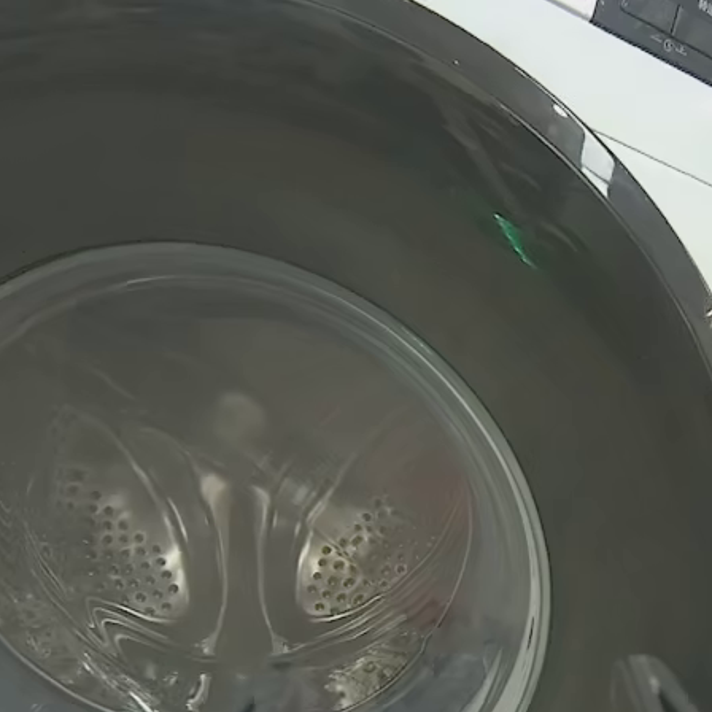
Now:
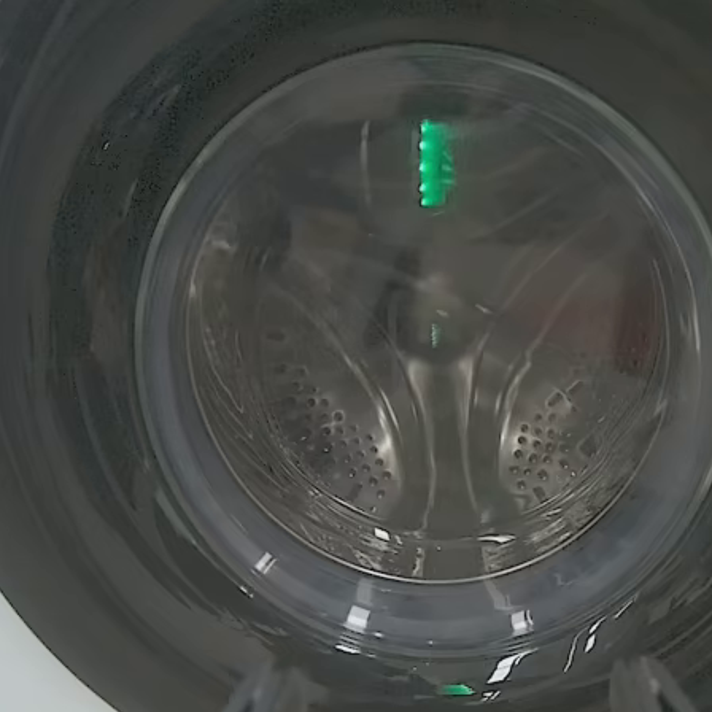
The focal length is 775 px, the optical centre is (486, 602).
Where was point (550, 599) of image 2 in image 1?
out of view
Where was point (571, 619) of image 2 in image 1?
out of view
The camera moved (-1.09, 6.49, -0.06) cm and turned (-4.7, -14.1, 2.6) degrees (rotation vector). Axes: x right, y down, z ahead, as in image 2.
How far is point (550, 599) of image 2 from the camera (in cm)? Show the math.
In image 1: out of view, so can't triangulate
Estimated depth ≈ 47.4 cm
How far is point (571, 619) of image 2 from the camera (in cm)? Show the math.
In image 1: out of view, so can't triangulate
Estimated depth ≈ 47.3 cm
